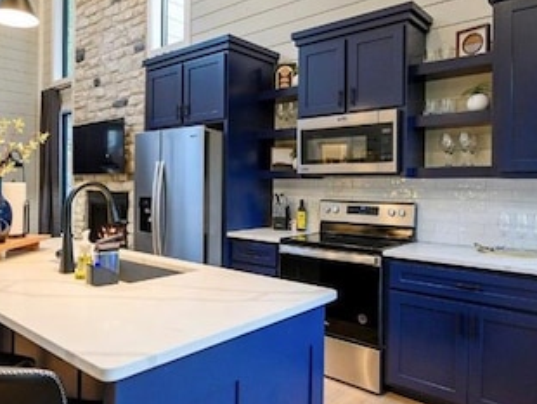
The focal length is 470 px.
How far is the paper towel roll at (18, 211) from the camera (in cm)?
287.9
